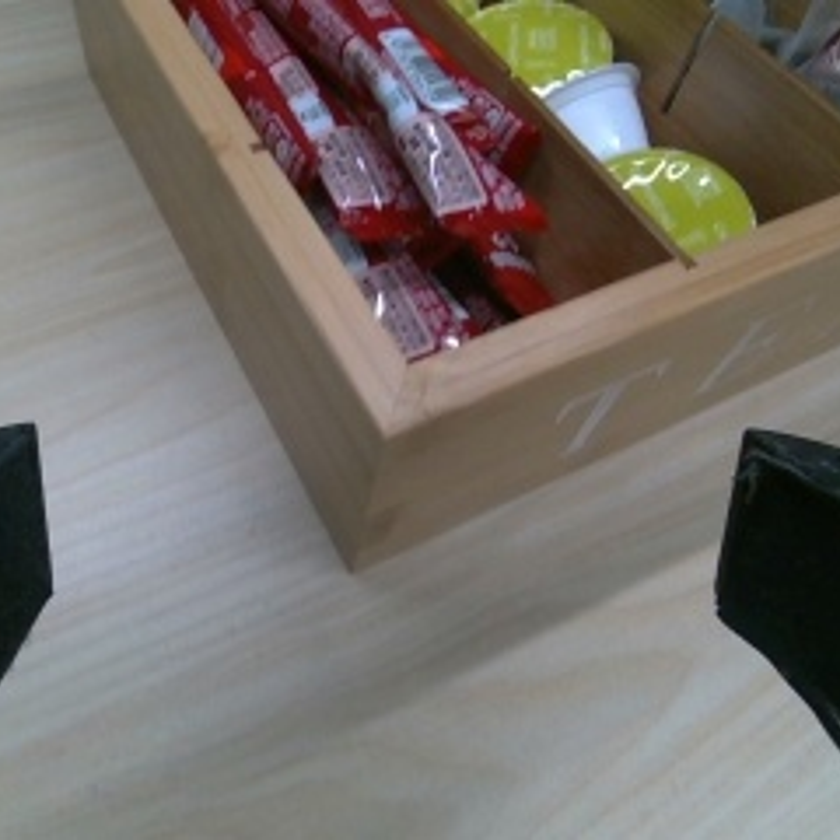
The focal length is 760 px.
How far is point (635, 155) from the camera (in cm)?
21.3
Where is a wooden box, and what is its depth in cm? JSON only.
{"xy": [421, 439], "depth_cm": 14.6}
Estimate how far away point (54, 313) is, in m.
0.242
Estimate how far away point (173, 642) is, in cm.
19.1
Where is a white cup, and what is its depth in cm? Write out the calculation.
Location: (596, 103)
Edge pixels: (588, 74), (613, 155)
Size in the image = sqrt((613 - 588)^2 + (155 - 74)^2) = 85 px
Physical size: about 2.4 cm
Distance from the camera = focal length * physical size / size in the image = 760 * 2.4 / 85 = 21.5 cm
